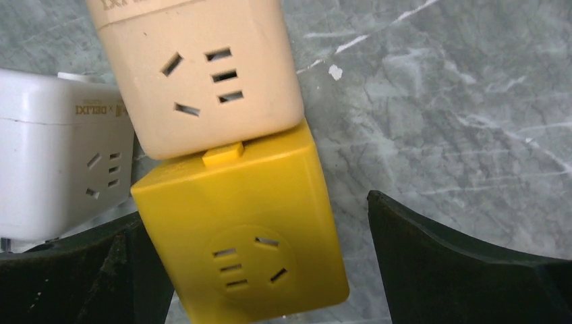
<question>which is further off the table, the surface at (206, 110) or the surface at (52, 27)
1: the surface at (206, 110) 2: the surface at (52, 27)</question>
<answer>1</answer>
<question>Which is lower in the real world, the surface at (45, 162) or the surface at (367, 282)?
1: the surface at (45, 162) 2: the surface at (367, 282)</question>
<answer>2</answer>
